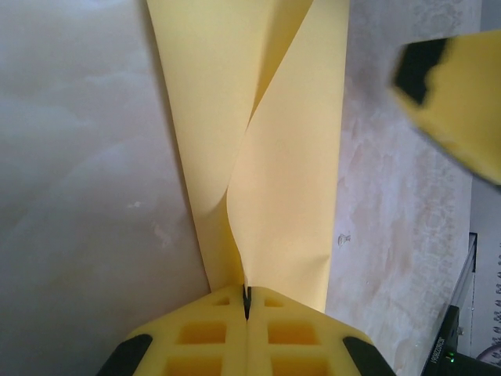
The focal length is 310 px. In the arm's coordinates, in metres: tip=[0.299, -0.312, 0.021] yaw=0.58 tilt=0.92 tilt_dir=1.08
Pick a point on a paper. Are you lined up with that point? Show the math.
Paper: at (254, 66)
Spot straight below the gripper: (234, 298)
Offset right in the image ≈ 0.006 m
Offset up in the image ≈ 0.073 m
Image right, in the arm's axes = (cos(yaw), sin(yaw)) = (cos(0.58), sin(0.58)) = (0.836, 0.548)
Image up, in the arm's axes = (-sin(yaw), cos(yaw)) = (-0.548, 0.836)
Move = offset right · image right + offset up · image up = 0.006 · (0.836, 0.548) + 0.073 · (-0.548, 0.836) = (-0.035, 0.064) m
Goal = tip + move = (0.299, -0.312) + (-0.035, 0.064) = (0.264, -0.248) m
Length of the move = √((-0.035)² + 0.064²) = 0.073 m
Lined up (within 0.02 m)? 0.073 ≥ 0.02, so no
